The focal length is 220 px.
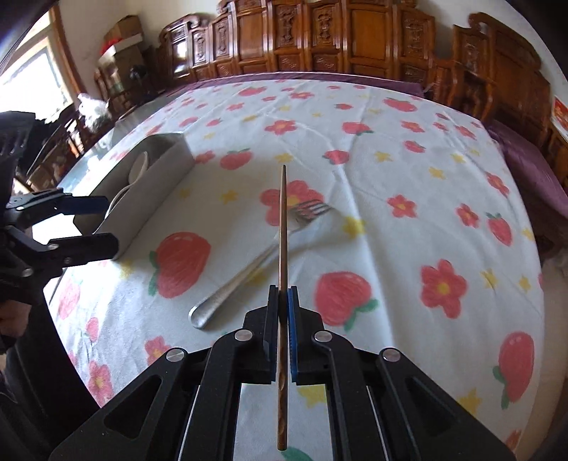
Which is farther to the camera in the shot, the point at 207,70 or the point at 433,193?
the point at 207,70

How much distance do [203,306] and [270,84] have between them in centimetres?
60.9

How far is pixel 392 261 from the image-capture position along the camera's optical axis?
18.0 centimetres

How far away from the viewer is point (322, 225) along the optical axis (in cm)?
21.3

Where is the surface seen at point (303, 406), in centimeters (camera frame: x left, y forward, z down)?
(-1.5, 12.6, 12.2)

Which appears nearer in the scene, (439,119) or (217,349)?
(217,349)

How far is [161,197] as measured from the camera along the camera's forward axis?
0.882 ft

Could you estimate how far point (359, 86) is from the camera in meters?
0.45

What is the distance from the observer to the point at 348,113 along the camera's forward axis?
1.141 feet

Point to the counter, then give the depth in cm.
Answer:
(391, 160), 25.9 cm

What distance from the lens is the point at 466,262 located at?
163 mm

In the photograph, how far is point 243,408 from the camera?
0.13 meters

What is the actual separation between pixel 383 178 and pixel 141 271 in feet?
1.01

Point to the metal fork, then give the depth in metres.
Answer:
[256,265], 0.198 metres

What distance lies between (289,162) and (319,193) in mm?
71

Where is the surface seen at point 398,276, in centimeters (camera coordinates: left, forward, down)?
(-10.2, 17.2, 3.2)

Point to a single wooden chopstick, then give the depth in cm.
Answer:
(282,227), 15.3 cm

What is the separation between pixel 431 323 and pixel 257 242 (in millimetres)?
178

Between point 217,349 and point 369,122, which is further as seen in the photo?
point 369,122

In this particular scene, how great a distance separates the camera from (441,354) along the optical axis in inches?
4.94
